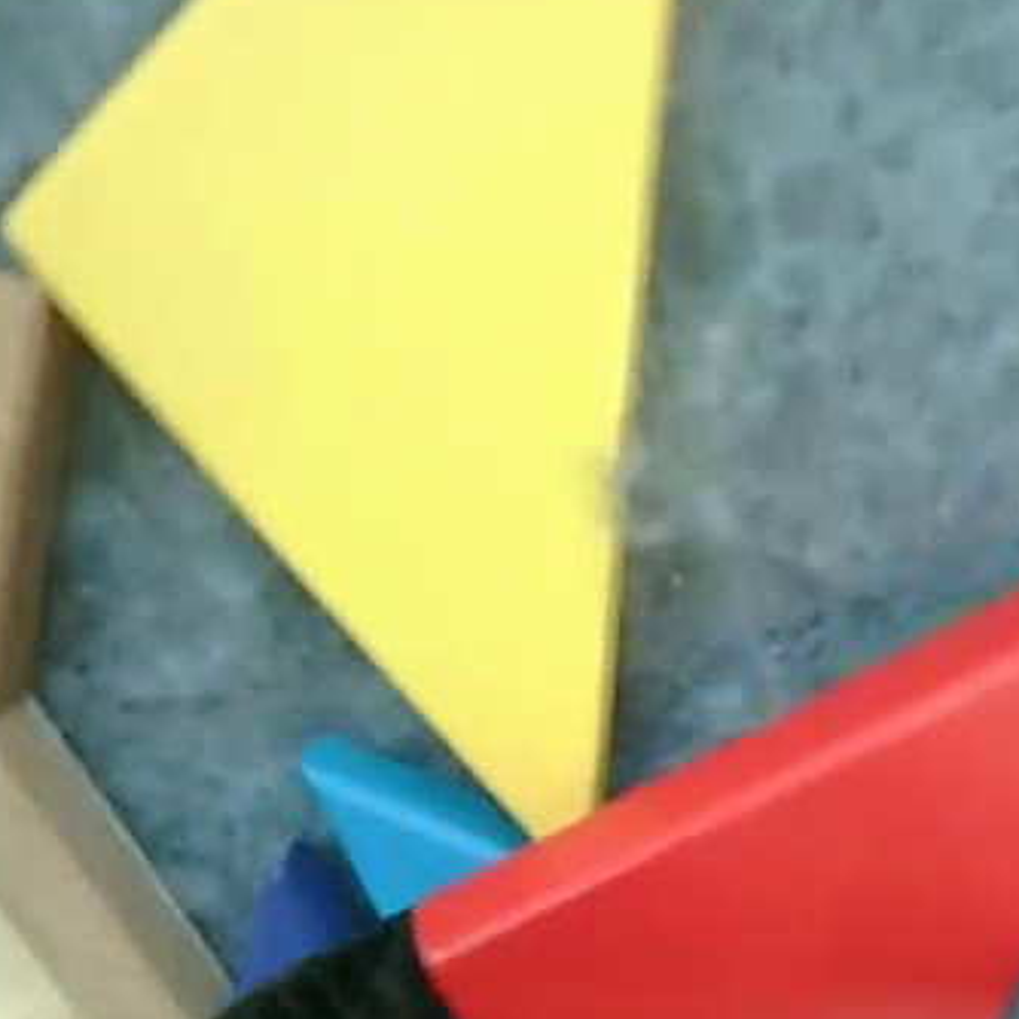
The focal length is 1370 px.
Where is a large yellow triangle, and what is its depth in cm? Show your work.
Position in the image: (346, 224)
Edges: (102, 351), (628, 397)
Apparent size = √((628 - 102)² + (397 - 351)²) = 528 px
Physical size ≈ 4.0 cm
Distance = focal length · physical size / apparent size = 1370 · 4.0 / 528 = 10.4 cm
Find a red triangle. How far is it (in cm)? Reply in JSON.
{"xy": [736, 986], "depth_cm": 10.6}
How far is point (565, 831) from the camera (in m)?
0.107
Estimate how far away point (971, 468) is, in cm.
10.7
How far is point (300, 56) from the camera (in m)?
0.095
